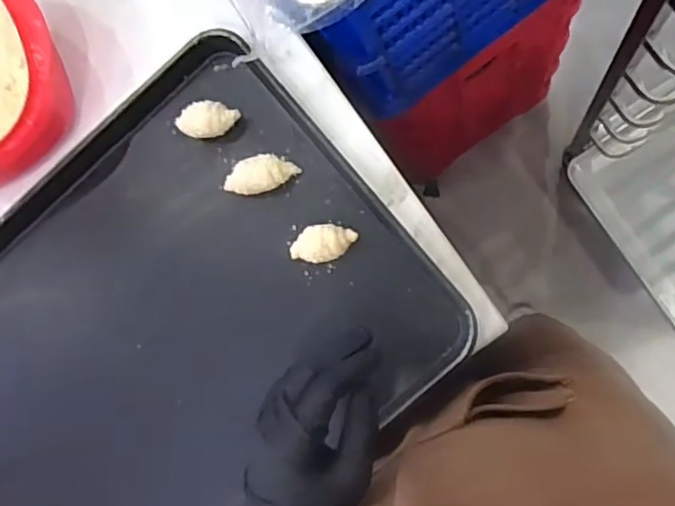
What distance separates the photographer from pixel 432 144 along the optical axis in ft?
3.832

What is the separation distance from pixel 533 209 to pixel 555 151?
0.493ft

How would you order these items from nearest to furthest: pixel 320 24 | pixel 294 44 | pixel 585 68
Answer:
1. pixel 320 24
2. pixel 294 44
3. pixel 585 68

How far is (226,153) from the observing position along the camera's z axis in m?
0.626

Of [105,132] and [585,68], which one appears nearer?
[105,132]

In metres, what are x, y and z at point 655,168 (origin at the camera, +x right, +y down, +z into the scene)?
(0.617, -0.165, 1.130)

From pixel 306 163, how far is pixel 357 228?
8.3 centimetres

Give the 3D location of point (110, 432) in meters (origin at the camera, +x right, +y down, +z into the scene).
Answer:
(-0.245, 0.196, 0.697)

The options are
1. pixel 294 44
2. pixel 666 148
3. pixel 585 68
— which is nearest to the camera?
pixel 294 44

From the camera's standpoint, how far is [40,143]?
632 millimetres

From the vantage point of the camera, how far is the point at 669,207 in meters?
1.132

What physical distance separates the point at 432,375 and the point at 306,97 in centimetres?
29.6

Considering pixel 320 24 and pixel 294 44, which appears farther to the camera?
pixel 294 44

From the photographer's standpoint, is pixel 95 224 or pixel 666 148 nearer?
pixel 95 224

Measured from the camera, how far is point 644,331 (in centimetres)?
138.8

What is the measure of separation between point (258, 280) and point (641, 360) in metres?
1.127

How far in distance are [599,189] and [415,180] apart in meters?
0.363

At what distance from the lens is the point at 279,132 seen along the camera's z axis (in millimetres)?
610

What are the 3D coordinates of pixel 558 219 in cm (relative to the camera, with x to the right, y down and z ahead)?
(54.1, -8.3, 144.3)

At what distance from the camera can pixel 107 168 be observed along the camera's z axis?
2.148 ft

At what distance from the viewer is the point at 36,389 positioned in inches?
27.96

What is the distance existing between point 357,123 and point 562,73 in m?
1.018

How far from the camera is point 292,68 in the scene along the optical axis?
2.014 ft
